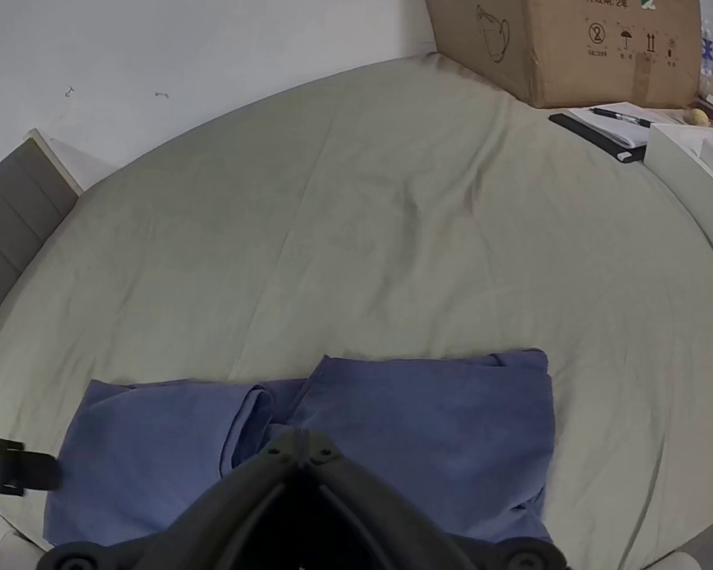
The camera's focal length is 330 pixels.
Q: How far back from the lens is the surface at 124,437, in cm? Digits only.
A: 22.1
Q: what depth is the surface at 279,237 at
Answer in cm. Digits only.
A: 37.9
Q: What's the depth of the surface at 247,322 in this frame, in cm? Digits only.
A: 30.1
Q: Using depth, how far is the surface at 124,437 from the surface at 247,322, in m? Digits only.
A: 0.164
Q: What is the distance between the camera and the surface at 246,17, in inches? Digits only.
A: 29.6
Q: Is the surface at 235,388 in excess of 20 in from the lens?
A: No.
